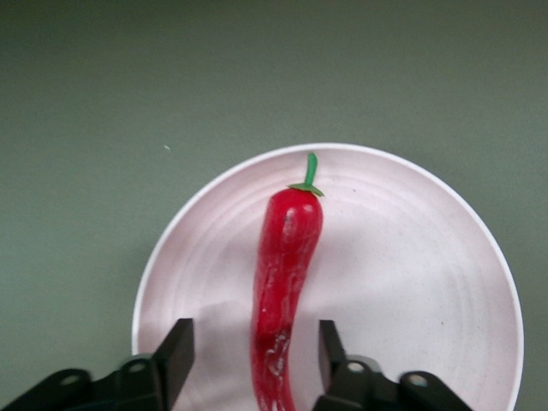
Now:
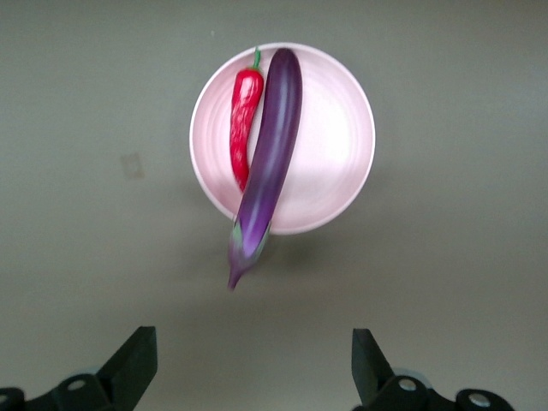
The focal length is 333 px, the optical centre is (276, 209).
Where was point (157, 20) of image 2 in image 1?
[70, 141]
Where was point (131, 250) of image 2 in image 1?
out of view
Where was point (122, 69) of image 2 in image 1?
[10, 233]
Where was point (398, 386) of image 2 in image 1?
on the gripper
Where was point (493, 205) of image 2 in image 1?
out of view
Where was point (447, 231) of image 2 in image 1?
out of view
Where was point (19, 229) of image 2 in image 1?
out of view
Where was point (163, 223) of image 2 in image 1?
out of view
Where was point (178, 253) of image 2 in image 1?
out of view
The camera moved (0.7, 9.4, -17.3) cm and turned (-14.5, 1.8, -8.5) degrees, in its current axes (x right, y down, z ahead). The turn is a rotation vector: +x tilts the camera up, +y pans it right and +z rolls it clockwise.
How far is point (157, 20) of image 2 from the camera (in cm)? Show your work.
In image 1: (70, 141)
Lens distortion: small
Without the rotation = (70, 141) rotated by (14.5, -1.8, 8.5) degrees = (53, 8)
Parallax in x = 53 − 157 = -104 px
Pixels from centre = 53 − 276 = -223 px
Depth = (focal length × move right − pixels from centre × move ahead) / parallax = (333 × 0.7 − (-223) × (-17.3)) / (-104) = (233.1 − 3857.9) / (-104) = -3624.8 / (-104) = 34.9 cm
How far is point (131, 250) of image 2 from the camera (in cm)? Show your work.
In image 1: out of view, so can't triangulate
Estimated depth ≈ 39.6 cm
